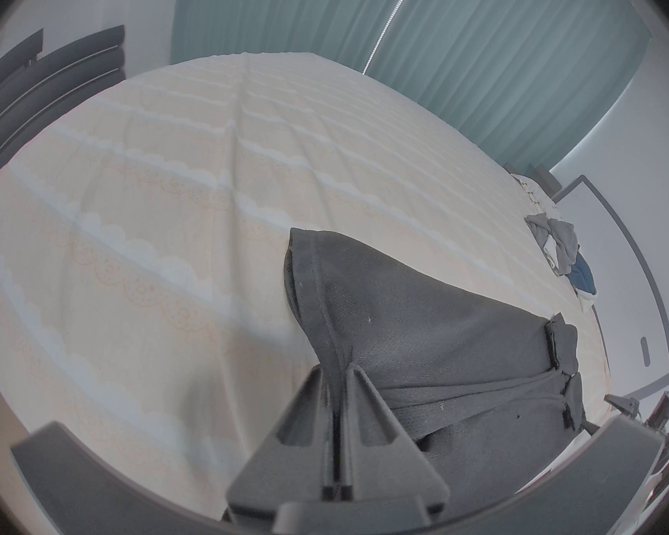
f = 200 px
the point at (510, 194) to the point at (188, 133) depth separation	462 mm
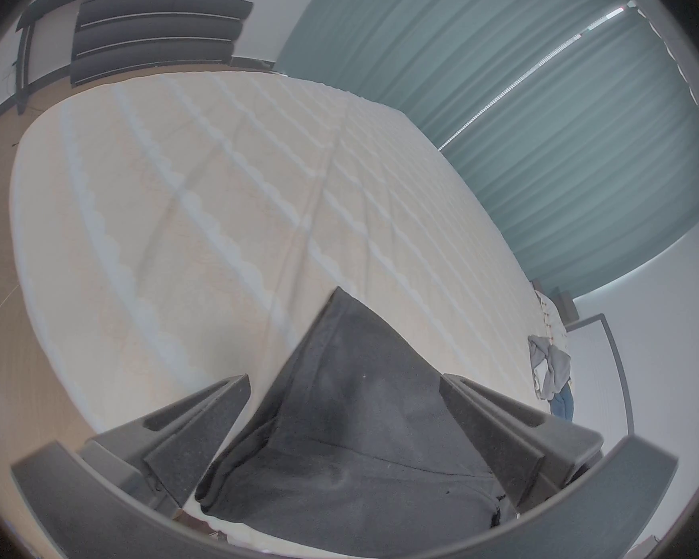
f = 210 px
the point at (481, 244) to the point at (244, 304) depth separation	470 mm
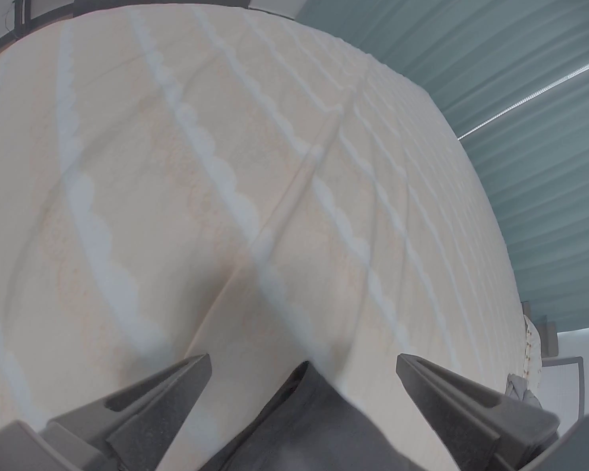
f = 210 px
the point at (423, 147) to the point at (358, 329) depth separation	221 mm
